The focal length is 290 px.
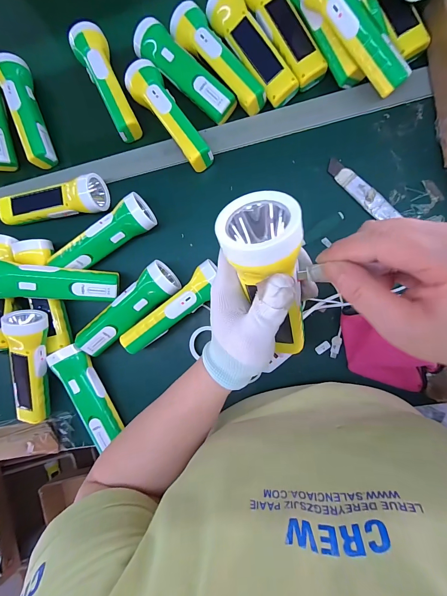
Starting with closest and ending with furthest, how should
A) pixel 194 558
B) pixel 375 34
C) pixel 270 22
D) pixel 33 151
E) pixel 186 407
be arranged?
pixel 194 558
pixel 186 407
pixel 375 34
pixel 270 22
pixel 33 151

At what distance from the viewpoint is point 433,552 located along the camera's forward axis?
16.3cm

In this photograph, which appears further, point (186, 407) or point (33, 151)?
point (33, 151)

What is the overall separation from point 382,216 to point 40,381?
526 millimetres

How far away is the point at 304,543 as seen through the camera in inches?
7.02

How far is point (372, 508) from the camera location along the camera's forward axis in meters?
0.193

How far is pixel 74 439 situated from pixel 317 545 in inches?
15.98

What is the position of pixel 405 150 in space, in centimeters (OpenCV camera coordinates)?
(24.1, -19.5, 38.0)

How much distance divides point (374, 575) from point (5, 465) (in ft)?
4.039

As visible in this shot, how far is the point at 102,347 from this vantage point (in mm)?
414

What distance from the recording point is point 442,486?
0.193m

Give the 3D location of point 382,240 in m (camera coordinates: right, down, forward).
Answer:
(0.092, -0.033, 0.167)

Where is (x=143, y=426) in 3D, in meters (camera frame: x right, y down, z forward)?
(-0.083, 0.134, 0.298)

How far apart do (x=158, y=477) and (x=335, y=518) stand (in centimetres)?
16.0

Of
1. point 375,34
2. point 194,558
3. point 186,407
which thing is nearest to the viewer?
point 194,558

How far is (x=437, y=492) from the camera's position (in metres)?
0.191

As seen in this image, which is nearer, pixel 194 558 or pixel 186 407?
pixel 194 558

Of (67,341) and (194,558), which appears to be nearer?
(194,558)

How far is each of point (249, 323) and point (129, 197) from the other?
281mm

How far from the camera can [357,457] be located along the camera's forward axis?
0.227 metres

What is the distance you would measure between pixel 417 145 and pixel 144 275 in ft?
1.311

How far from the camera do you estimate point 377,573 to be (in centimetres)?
16.0

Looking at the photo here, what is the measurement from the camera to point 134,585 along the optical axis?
0.586 feet
